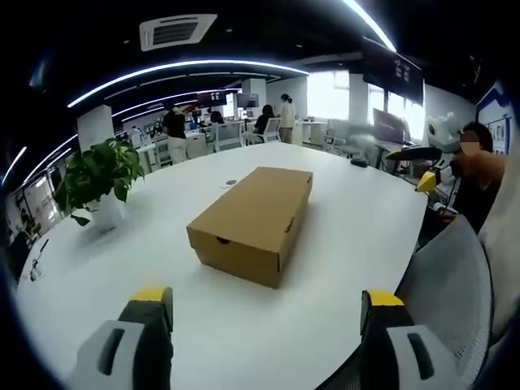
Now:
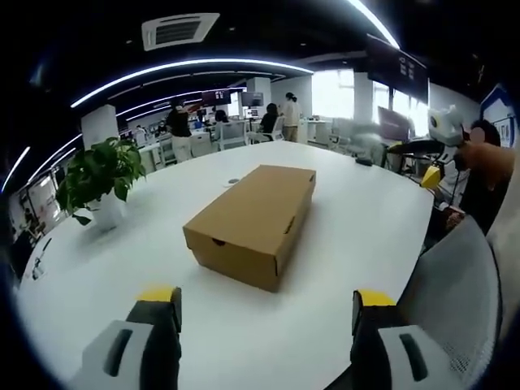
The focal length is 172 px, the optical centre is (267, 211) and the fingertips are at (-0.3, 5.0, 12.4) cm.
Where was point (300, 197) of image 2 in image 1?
[298, 198]
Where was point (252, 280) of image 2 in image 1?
[254, 277]
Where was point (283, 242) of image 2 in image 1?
[285, 241]
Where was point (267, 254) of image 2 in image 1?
[271, 252]
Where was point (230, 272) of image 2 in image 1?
[233, 270]
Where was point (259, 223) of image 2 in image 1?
[261, 223]
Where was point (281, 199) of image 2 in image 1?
[280, 200]
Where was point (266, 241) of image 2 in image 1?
[268, 240]
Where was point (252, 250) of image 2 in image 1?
[256, 248]
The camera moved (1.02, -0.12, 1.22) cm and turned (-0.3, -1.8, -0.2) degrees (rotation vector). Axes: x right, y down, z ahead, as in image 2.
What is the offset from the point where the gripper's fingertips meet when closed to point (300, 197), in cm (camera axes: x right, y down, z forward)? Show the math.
Match in image 1: (298, 198)
Lens distortion: small
Corrected for the turn = (298, 198) rotated by (0.3, 1.8, 0.2) degrees = (304, 197)
Disparity in x = 304 - 300 = 4 px, too small to triangulate
Depth: about 30.2 cm
Right of the camera = (x - centre x) * depth / focal length = (300 - 267) * 30.2 / 172 = 5.8 cm
Down from the camera = (y - centre y) * depth / focal length = (197 - 211) * 30.2 / 172 = -2.5 cm
Offset = (right, down, depth) - fingertips = (5.8, -2.5, 30.2) - (-0.3, 5.0, 12.4) = (6.1, -7.5, 17.8) cm
Between the fingers? no
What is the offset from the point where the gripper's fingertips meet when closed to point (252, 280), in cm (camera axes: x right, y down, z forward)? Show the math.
Match in image 1: (254, 277)
Lens distortion: small
Corrected for the turn = (254, 277) rotated by (0.3, 1.8, 0.2) degrees = (259, 276)
Disparity in x = 259 - 252 = 7 px, too small to triangulate
Depth: about 24.4 cm
Right of the camera: about -2.4 cm
Down from the camera: about 10.5 cm
Offset = (right, down, depth) - fingertips = (-2.4, 10.5, 24.4) - (-0.3, 5.0, 12.4) = (-2.1, 5.5, 12.0) cm
Between the fingers? no
